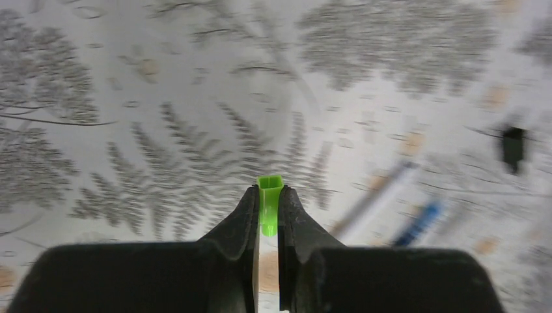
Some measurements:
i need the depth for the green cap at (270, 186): Maybe 14.4cm.
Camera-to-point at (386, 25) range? I'd estimate 15.1cm.
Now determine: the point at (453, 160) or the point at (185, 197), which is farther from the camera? My answer is the point at (453, 160).
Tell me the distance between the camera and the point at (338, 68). Close to 15.6cm.
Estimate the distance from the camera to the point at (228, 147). About 16.2cm from the camera.
